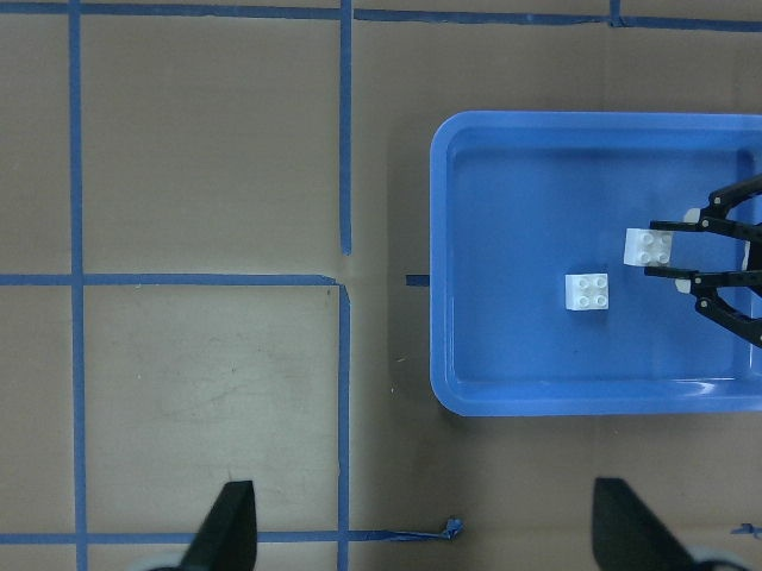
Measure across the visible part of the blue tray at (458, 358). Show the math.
Physical size ≈ 25.8 cm
Edge pixels: (595, 113), (595, 414)
Apparent size = 414 - 113 = 301 px
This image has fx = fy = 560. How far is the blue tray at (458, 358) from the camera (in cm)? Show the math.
Distance = focal length * physical size / apparent size = 560 * 25.8 / 301 = 48.0 cm
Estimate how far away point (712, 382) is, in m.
0.516
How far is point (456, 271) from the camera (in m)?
0.505
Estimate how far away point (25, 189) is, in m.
0.481
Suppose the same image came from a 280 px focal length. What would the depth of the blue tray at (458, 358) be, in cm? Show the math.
Distance = focal length * physical size / apparent size = 280 * 25.8 / 301 = 24.0 cm
